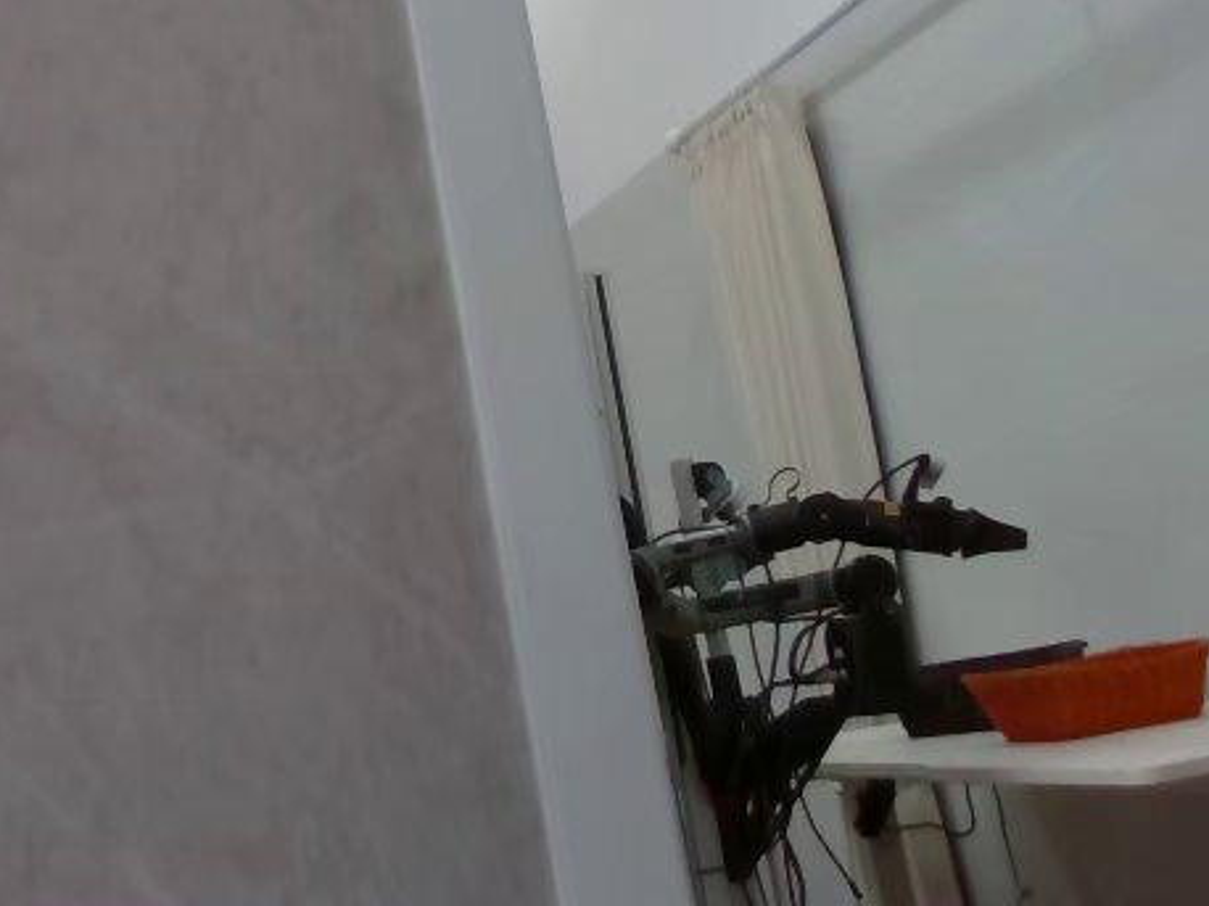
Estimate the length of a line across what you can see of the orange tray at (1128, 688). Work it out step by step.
Physical size ≈ 8.3 cm
Edge pixels: (1087, 659), (1099, 732)
Size in pixels = √((1099 - 1087)² + (732 - 659)²) = 74 px
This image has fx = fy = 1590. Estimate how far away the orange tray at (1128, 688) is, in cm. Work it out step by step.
Depth = focal length × physical size / size in pixels = 1590 × 8.3 / 74 = 178.3 cm
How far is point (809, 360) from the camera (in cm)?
258.6
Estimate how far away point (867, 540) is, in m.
1.71
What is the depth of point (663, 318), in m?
3.11
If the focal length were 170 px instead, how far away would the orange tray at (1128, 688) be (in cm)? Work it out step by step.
Depth = focal length × physical size / size in pixels = 170 × 8.3 / 74 = 19.1 cm
